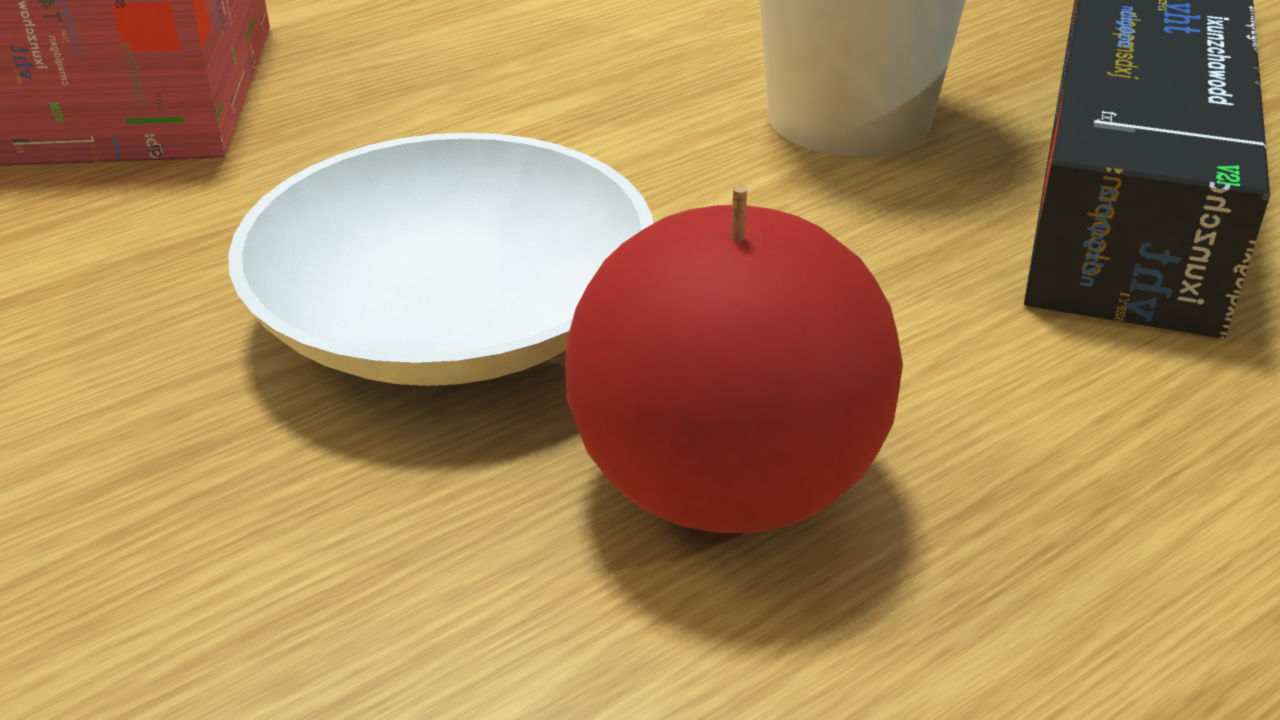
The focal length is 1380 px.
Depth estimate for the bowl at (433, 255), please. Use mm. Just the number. 346
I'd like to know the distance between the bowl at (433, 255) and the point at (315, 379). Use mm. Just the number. 50
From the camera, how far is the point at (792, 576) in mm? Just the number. 264
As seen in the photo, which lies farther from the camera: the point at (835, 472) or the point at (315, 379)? point at (315, 379)
